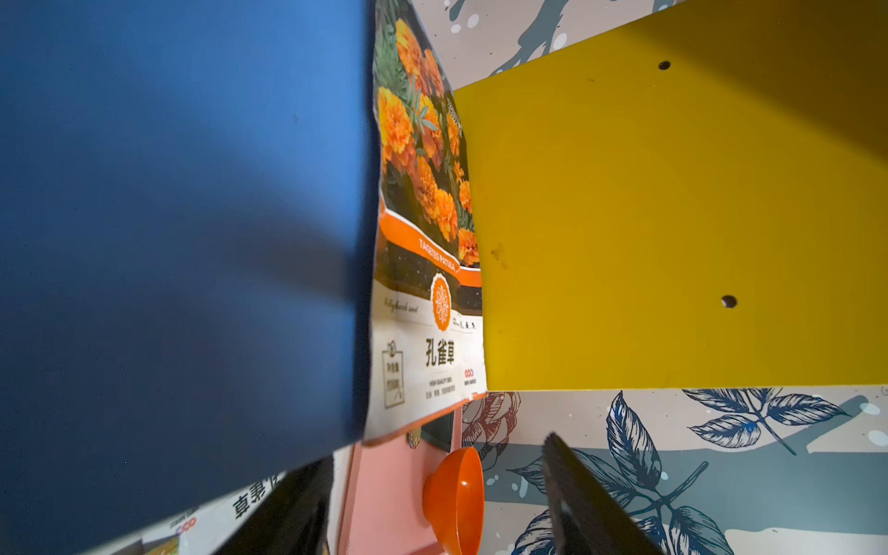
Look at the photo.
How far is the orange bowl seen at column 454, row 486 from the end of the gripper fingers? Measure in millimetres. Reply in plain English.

Straight-line range from the fingertips to the orange bowl seen at column 454, row 486: 314 mm.

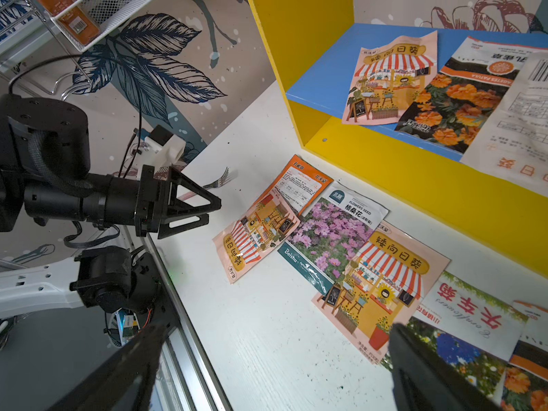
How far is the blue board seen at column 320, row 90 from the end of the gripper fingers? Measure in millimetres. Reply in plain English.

Straight-line range from the fingertips to the blue board seen at column 320, row 90: 377 mm.

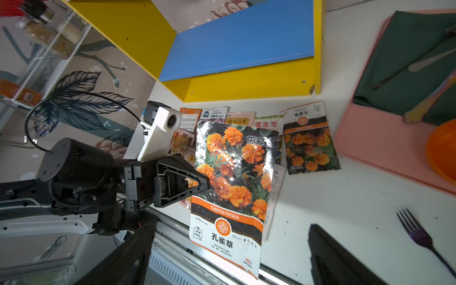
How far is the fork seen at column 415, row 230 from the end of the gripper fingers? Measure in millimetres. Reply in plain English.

Straight-line range from the fingertips to the fork seen at column 415, row 230: 382 mm.

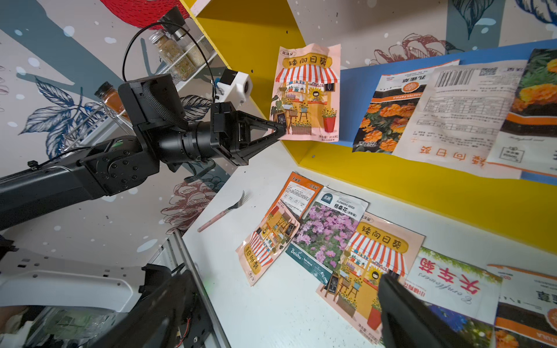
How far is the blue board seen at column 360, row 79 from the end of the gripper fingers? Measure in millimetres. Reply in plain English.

Straight-line range from the fingertips to the blue board seen at column 360, row 79: 427 mm.

